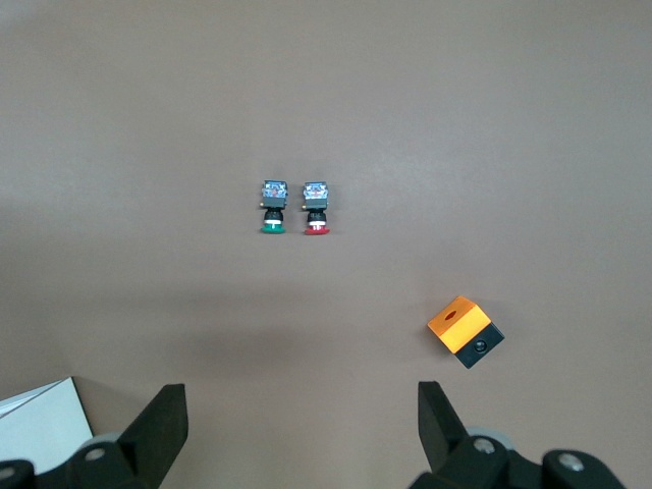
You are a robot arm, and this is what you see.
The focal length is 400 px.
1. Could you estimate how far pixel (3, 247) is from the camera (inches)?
24.7 in
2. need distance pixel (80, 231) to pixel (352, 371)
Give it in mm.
492 mm
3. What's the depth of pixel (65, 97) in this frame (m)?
0.612 m
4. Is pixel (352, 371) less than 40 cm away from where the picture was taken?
nope
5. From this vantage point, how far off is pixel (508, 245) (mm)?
625 mm
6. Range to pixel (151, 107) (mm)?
612 mm
